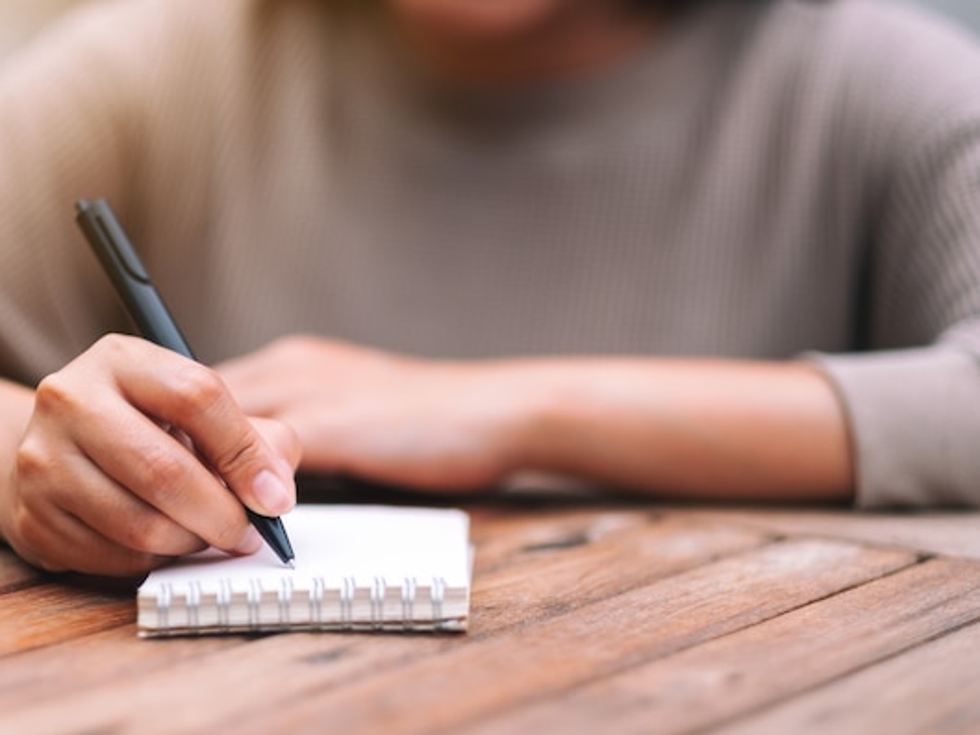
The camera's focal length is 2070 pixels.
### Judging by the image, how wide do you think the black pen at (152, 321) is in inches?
Roughly 0.4 in.

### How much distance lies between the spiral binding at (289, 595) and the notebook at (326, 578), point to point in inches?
Roughly 0.5 in.

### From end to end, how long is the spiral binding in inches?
Roughly 3.1 in.

